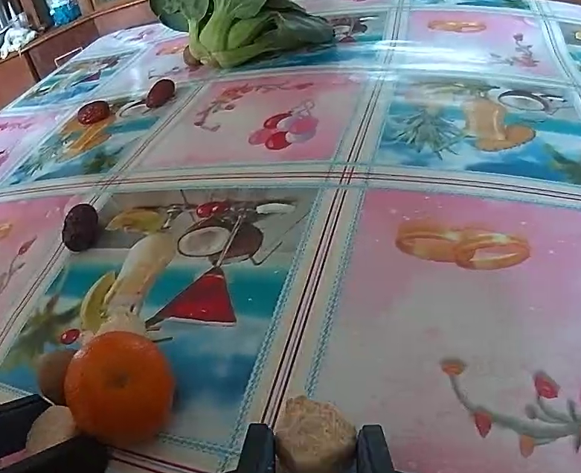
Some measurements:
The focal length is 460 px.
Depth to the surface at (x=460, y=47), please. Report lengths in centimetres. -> The camera is 34.3 centimeters from the surface at (x=460, y=47).
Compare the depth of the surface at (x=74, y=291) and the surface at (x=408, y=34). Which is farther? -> Farther: the surface at (x=408, y=34)
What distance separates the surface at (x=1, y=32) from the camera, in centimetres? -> The depth is 121.4 centimeters.
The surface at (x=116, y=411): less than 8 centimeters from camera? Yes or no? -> No.
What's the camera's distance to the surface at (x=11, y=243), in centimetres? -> Depth: 24.7 centimeters.
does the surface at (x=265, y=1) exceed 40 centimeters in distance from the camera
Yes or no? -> No.
